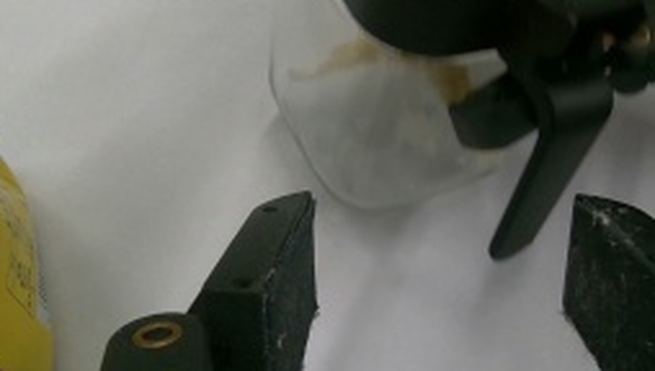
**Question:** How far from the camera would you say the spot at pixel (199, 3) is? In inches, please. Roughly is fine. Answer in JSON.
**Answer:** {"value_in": 10}

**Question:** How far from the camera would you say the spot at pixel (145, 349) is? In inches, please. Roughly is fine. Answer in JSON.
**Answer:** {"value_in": 3}

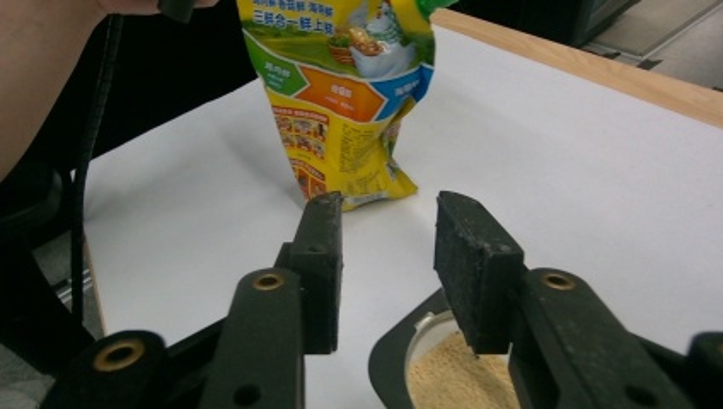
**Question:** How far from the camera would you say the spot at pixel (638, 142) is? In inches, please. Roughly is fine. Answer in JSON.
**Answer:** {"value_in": 13}

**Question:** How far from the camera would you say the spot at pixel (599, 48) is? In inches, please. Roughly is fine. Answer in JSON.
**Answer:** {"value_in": 61}

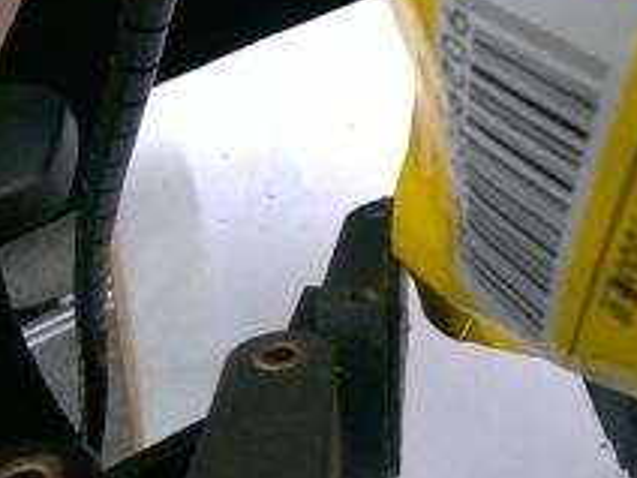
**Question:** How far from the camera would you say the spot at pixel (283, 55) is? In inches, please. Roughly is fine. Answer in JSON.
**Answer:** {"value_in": 15}

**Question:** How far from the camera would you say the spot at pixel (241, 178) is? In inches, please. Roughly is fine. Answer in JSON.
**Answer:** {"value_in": 12}

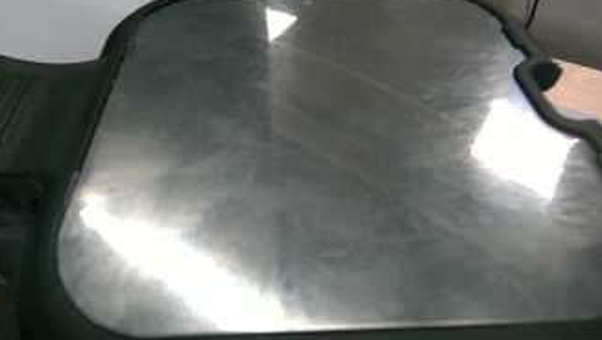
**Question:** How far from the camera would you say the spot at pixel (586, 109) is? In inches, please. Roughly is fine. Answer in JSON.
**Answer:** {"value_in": 10}

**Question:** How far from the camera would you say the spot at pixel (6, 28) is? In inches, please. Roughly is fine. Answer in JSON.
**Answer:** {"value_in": 12}

